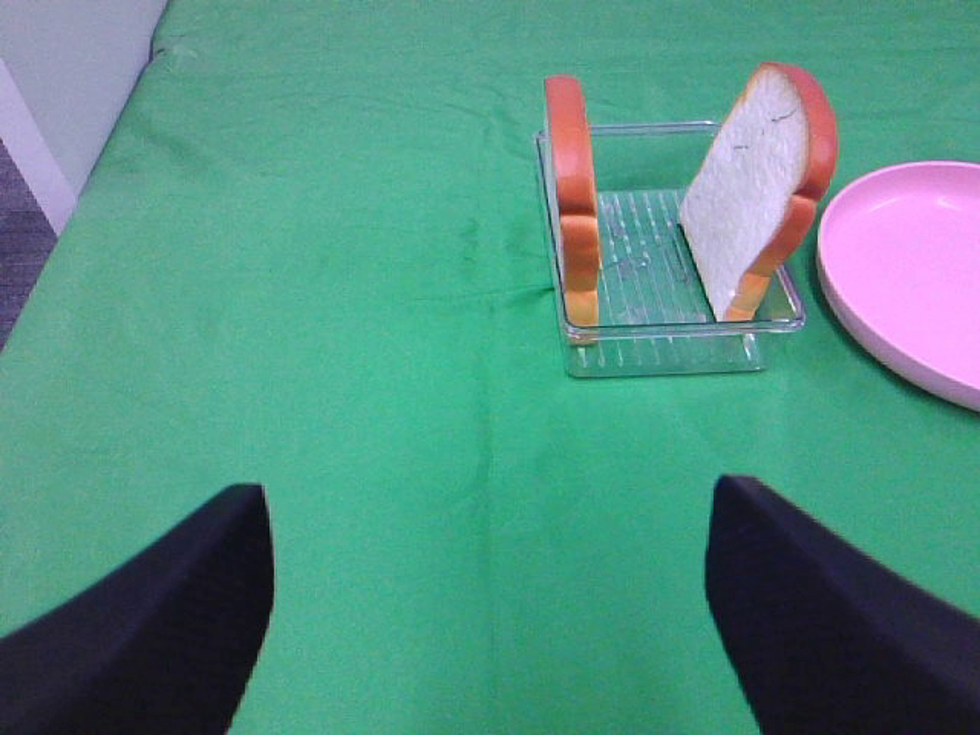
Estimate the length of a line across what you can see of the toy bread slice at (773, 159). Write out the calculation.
Real size ≈ 13.7 cm
Edge pixels: (706, 291), (815, 79)
Size in the image = √((815 - 706)² + (291 - 79)²) = 238 px
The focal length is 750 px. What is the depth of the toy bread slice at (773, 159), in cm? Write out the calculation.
Distance = focal length × real size / size in the image = 750 × 13.7 / 238 = 43.2 cm
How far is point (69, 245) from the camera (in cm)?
52.3
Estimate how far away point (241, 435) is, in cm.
42.2
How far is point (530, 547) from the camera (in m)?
0.378
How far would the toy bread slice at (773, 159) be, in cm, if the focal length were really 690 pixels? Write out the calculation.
Distance = focal length × real size / size in the image = 690 × 13.7 / 238 = 39.7 cm
